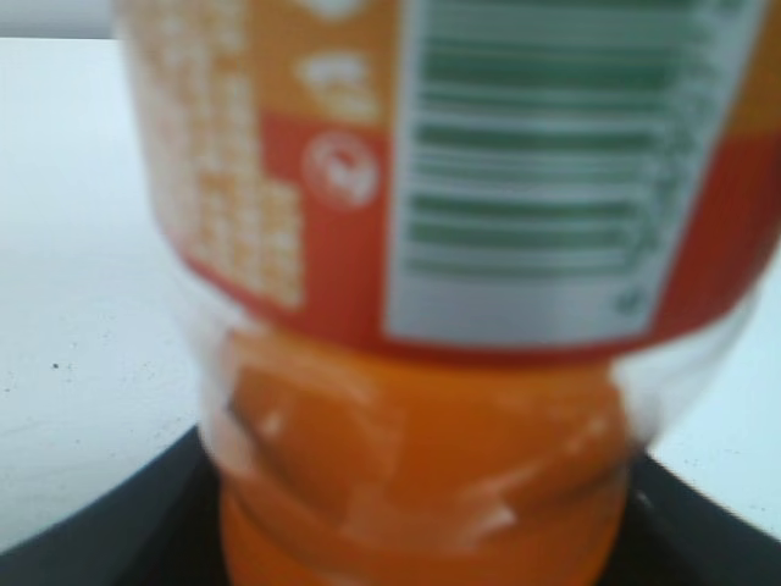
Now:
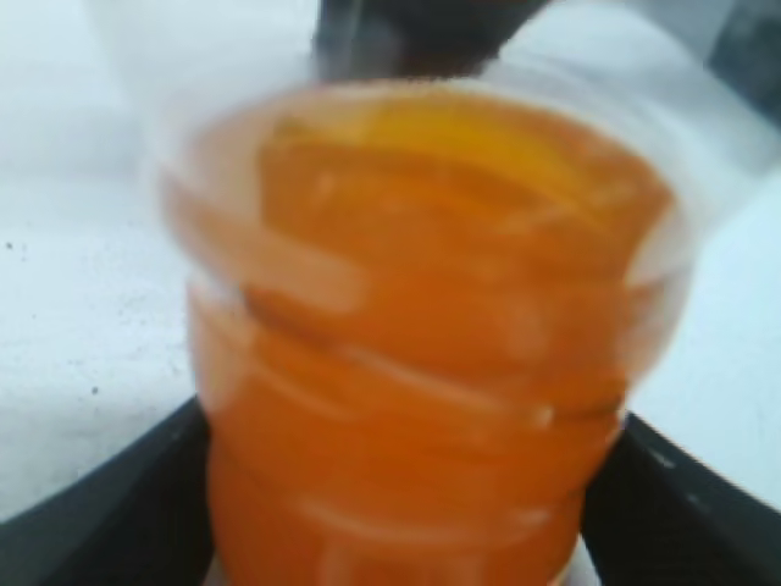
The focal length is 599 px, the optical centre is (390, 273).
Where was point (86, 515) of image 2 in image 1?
on the gripper
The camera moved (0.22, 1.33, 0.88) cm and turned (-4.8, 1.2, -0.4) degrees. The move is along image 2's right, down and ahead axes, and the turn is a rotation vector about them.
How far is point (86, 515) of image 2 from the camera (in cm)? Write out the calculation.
Match in image 1: it moves with the camera, so can't triangulate
Depth ≈ 7.4 cm
